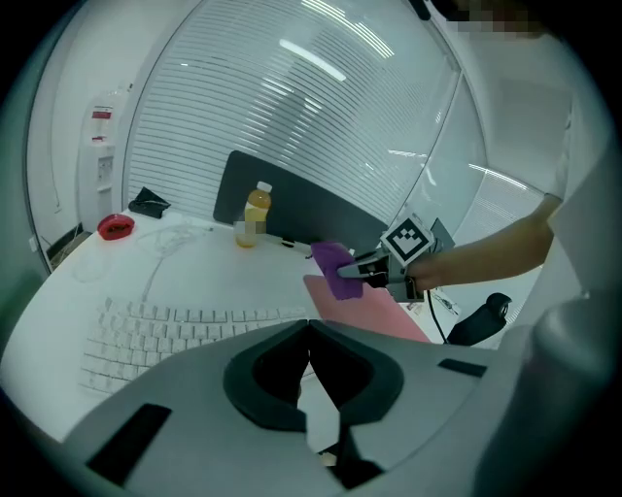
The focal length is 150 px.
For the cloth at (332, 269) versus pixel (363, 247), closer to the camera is the cloth at (332, 269).
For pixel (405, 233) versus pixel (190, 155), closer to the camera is pixel (405, 233).
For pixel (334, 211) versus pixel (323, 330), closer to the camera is pixel (323, 330).
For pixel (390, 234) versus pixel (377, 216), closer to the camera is pixel (390, 234).
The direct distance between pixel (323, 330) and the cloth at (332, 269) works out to 24 centimeters.
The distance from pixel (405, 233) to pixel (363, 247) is 57 centimeters.
